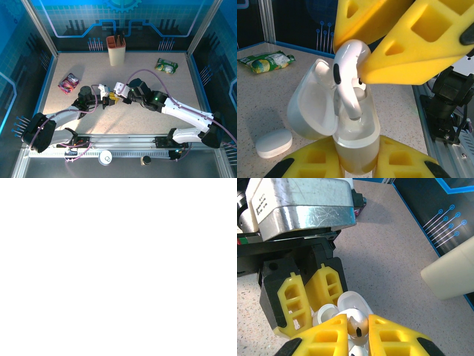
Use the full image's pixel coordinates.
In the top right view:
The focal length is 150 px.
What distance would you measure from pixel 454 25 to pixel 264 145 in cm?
30.1

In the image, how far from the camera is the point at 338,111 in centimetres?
6.5

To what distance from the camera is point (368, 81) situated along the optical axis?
0.211ft

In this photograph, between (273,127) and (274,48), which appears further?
(274,48)

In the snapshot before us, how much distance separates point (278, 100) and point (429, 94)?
50.7cm

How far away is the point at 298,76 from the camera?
1.661 feet

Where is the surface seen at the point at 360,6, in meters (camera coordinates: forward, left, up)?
(0.056, -0.002, 0.031)

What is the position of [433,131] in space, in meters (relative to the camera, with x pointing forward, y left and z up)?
(0.375, -0.200, -0.109)

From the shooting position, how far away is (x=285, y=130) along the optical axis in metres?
0.285

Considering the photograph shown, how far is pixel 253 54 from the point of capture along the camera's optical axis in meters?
0.587

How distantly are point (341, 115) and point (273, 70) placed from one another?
531mm

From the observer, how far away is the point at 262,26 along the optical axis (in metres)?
0.717

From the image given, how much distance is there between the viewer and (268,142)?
258mm

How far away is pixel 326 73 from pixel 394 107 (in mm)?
396

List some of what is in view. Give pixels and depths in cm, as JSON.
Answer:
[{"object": "white charging case", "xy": [356, 145], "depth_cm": 5.6}, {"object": "white earbud", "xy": [347, 71], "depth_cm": 5.7}]

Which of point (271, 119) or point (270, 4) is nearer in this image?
point (271, 119)

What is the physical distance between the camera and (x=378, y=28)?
0.246ft

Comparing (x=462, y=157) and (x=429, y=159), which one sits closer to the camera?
(x=429, y=159)
